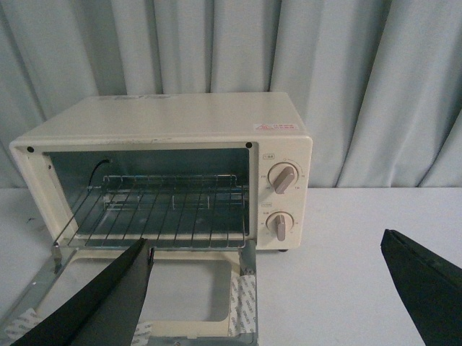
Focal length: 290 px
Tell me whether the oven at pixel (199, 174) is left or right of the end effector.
left

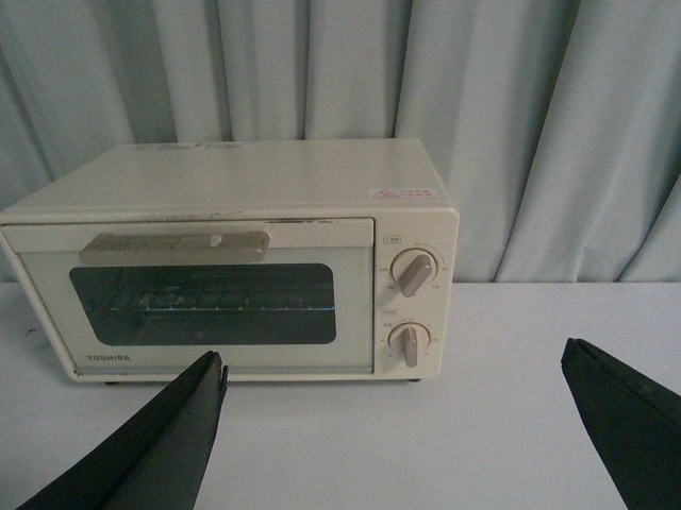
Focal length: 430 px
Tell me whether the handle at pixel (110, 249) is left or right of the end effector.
left

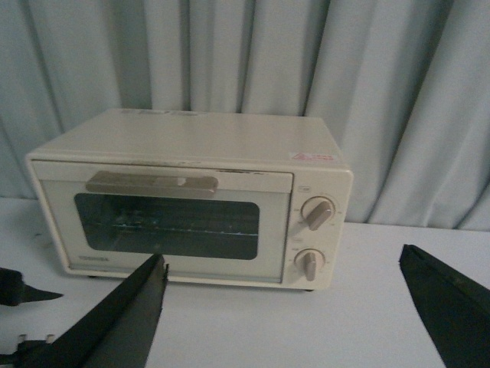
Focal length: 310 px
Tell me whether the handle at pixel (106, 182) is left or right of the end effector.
left

